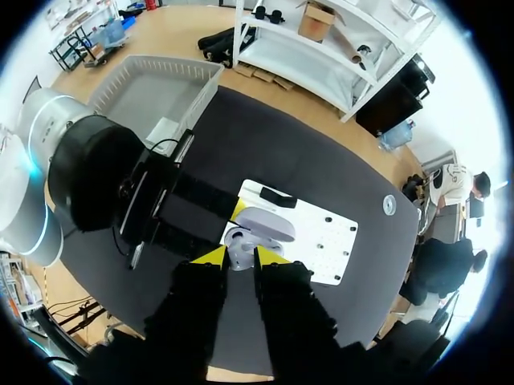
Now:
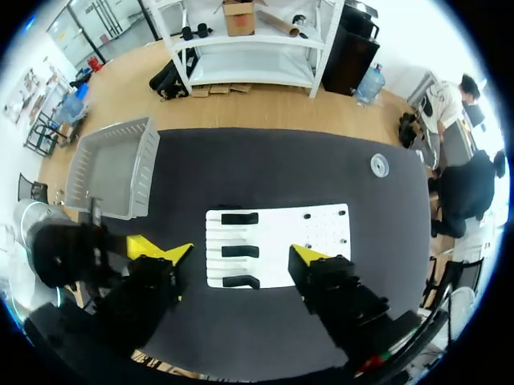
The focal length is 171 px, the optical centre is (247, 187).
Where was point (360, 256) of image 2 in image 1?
[351, 272]
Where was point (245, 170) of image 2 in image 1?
[291, 158]
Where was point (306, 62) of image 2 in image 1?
[351, 88]
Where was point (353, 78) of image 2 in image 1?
[385, 123]
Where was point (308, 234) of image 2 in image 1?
[323, 235]
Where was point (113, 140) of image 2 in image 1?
[163, 72]
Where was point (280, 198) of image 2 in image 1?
[311, 195]
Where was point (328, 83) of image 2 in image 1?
[361, 116]
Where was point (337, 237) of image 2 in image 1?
[342, 248]
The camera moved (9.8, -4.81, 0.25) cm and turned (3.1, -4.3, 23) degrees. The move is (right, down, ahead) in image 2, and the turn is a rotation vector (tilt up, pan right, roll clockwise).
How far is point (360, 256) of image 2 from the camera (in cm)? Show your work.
Match in image 1: (351, 272)
Lens distortion: too large to triangulate
Depth ~ 29.0 cm
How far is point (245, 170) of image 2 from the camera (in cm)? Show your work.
Match in image 1: (291, 158)
Lens distortion: small
Corrected for the turn = (291, 158) rotated by (-3.1, 4.3, -23) degrees = (291, 149)
Disparity in x = 291 - 245 = 46 px
Pixels from centre = 291 - 247 = 44 px
Depth = (focal length * move right - pixels from centre * move ahead) / disparity = (171 * 9.8 - 44 * 0.25) / 46 = (1675.8 - 11) / 46 = 1664.8 / 46 = 36.2 cm
